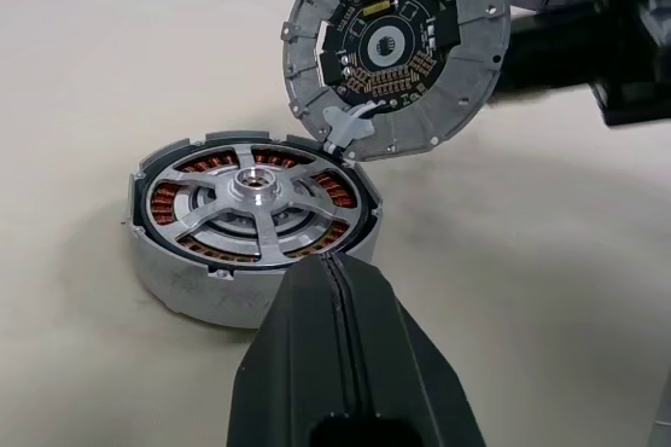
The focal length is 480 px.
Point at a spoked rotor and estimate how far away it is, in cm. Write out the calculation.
Pixel: (251, 204)
Edges: (149, 193), (361, 216)
Size in pixels = sqrt((361 - 149)^2 + (216 - 193)^2) = 213 px
Physical size: about 8.5 cm
Distance = focal length * physical size / size in pixels = 480 * 8.5 / 213 = 19.2 cm
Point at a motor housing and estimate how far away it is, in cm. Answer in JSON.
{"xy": [249, 228], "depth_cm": 17.9}
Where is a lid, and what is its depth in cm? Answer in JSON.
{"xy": [396, 47], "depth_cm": 18.3}
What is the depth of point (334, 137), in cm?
19.6
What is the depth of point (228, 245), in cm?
17.1
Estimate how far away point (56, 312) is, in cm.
17.6
